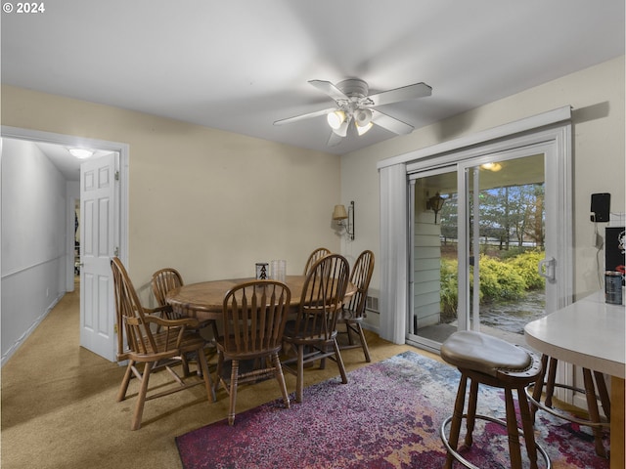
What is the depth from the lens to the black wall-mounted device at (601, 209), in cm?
196.6
